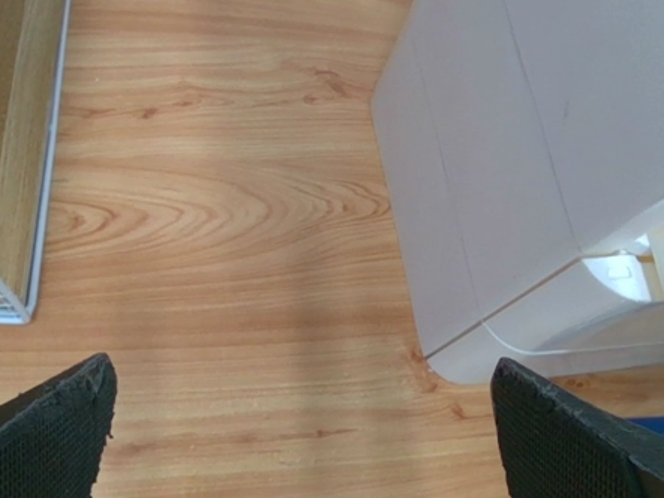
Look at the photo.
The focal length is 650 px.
depth check: pixel (657, 147) beyond pixel (180, 485)? Answer: nope
Can you tell how far pixel (221, 213) is from the camera, in m? Roughly is fine. Answer: 0.36 meters
Could you check which is nearer to the camera, pixel (191, 449) or pixel (616, 480)? Answer: pixel (616, 480)
camera-to-pixel (358, 47) minus camera-to-pixel (108, 314), in m? Roughly is fine. Answer: 0.10 meters
How far does pixel (191, 449) sit from pixel (657, 147), in m? Roughly is fine. Answer: 0.24 meters
